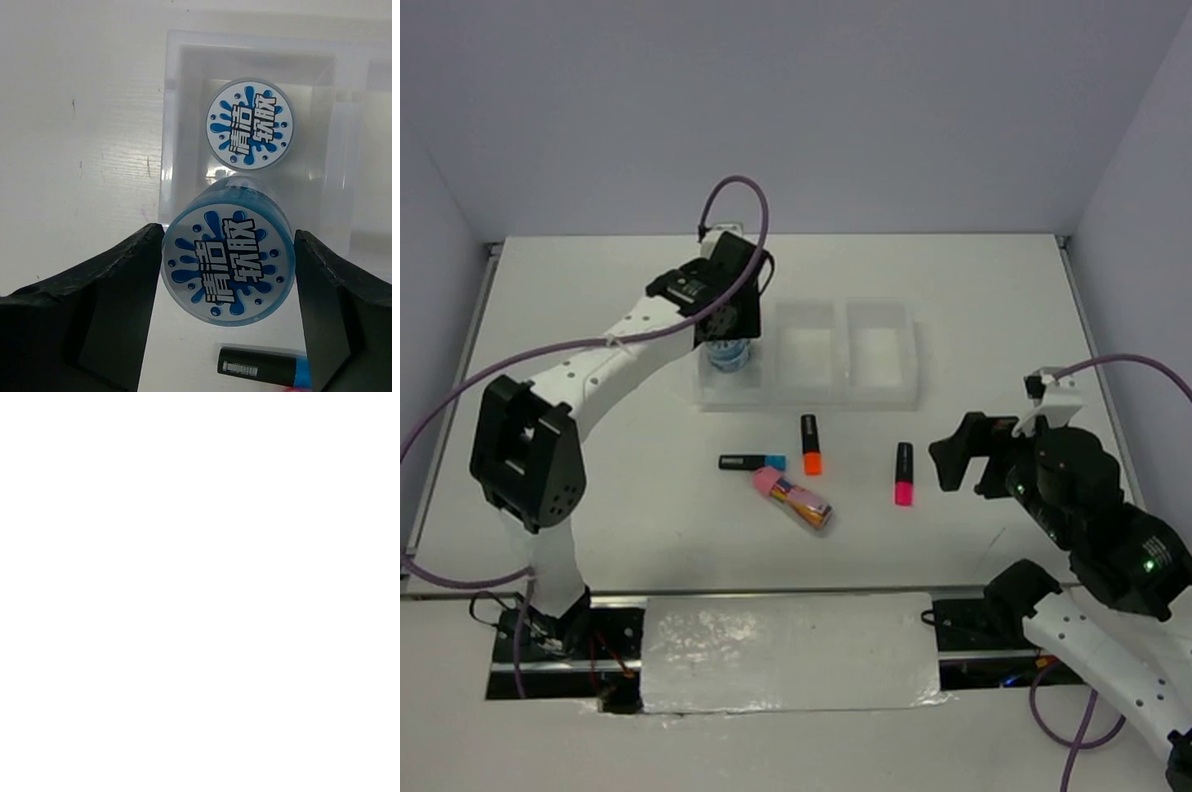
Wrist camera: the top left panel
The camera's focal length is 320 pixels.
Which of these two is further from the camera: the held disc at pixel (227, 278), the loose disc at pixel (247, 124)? loose disc
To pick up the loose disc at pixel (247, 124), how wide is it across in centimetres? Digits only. 5.9
